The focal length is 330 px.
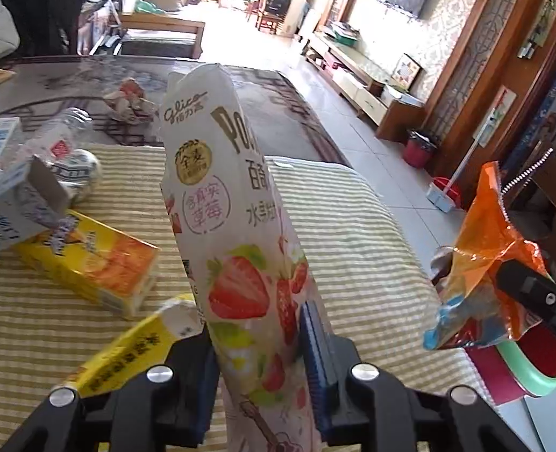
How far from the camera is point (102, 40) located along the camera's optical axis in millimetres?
1294

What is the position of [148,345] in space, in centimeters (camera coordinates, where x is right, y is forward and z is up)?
(-8.9, 20.7, -8.3)

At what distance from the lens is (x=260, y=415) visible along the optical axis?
3.64 inches

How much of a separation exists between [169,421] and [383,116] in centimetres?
284.4

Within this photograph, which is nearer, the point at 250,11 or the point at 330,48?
the point at 330,48

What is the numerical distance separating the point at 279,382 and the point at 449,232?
218.8 cm

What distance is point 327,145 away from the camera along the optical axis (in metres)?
0.565

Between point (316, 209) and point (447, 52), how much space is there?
2729 mm

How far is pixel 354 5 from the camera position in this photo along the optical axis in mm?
3411

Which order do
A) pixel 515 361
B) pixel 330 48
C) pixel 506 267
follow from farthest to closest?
pixel 330 48
pixel 515 361
pixel 506 267

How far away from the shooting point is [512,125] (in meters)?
1.796

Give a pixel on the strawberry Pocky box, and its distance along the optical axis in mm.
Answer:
(237, 266), 92 mm

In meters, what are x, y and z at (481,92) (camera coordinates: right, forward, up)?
(1.500, 1.949, 0.972)

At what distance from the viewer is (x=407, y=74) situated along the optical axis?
8.881 ft

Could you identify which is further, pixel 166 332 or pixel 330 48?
pixel 330 48

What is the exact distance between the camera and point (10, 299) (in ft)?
0.695

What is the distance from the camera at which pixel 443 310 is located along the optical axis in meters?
0.165

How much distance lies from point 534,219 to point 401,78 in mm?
1981
